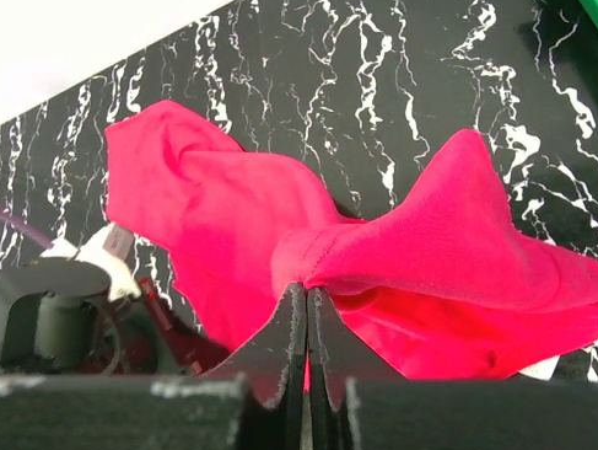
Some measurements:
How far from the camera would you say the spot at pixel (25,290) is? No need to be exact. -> Maybe 28 cm.
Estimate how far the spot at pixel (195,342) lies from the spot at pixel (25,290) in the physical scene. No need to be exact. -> That's roughly 19 cm.
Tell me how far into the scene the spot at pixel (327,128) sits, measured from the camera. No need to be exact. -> Around 53 cm.
